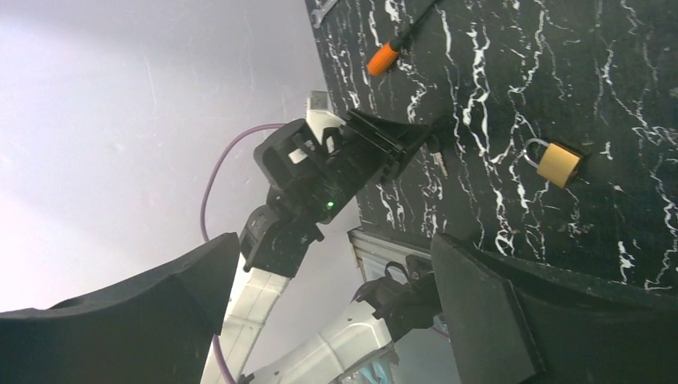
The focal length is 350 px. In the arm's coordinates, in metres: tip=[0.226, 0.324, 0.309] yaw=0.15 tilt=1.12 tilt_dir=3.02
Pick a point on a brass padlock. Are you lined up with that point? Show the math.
Brass padlock: pixel (559, 163)
Where the gripper would land, going straight down: (676, 116)
Gap right in the picture ≈ -0.058 m
Gap up in the picture ≈ -0.068 m
Picture right, in the arm's axes = (cos(yaw), sin(yaw)) = (cos(0.15), sin(0.15)) = (0.989, 0.149)
Picture up, in the arm's axes = (-sin(yaw), cos(yaw)) = (-0.149, 0.989)
Move = gap right × picture right + gap up × picture up = -0.058 × (0.989, 0.149) + (-0.068) × (-0.149, 0.989) = (-0.047, -0.076) m
Goal = tip + move = (0.226, 0.324) + (-0.047, -0.076) = (0.179, 0.248) m
Distance to move = √((-0.047)² + (-0.076)²) = 0.089 m
Lined up (within 0.02 m)? 0.089 ≥ 0.02, so no
